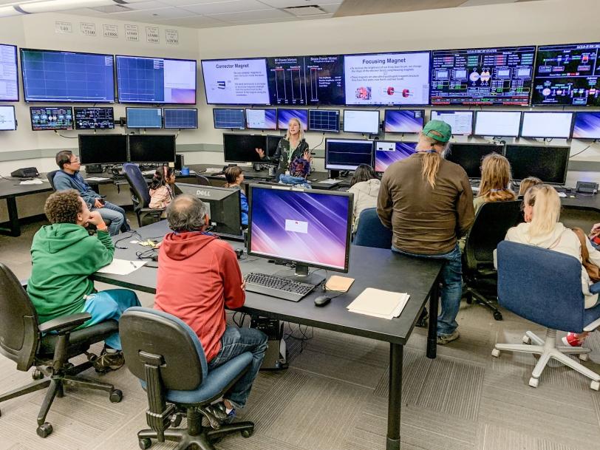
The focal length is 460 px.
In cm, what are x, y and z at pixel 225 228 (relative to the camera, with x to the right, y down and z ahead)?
(-42, 2, 260)

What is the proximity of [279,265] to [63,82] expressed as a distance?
170 inches

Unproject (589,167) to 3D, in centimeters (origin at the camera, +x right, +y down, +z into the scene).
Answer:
(282, -56, 445)

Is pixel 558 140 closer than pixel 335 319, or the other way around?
pixel 335 319

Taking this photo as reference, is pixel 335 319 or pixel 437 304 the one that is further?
pixel 437 304

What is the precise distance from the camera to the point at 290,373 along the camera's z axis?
8.39 ft

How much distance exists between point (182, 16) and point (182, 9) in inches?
17.4

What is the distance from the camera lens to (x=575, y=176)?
455 cm

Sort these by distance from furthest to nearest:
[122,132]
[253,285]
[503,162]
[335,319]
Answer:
[122,132] > [503,162] > [253,285] > [335,319]

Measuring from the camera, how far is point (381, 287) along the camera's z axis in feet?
6.84

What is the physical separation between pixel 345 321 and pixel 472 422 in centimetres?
93

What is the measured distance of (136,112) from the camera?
19.2 feet

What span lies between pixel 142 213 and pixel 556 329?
355 cm

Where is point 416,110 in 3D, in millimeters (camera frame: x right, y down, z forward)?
(1263, -1243, 4949)

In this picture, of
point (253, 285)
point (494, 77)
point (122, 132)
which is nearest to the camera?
point (253, 285)

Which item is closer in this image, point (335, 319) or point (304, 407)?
point (335, 319)

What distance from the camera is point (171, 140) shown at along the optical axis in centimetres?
576

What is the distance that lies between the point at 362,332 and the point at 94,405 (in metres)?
1.48

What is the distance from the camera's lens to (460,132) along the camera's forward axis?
4.80 m

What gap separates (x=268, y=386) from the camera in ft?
8.02

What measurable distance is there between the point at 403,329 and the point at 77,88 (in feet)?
17.0

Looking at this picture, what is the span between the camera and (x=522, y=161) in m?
4.35

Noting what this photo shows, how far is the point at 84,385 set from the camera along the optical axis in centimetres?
231
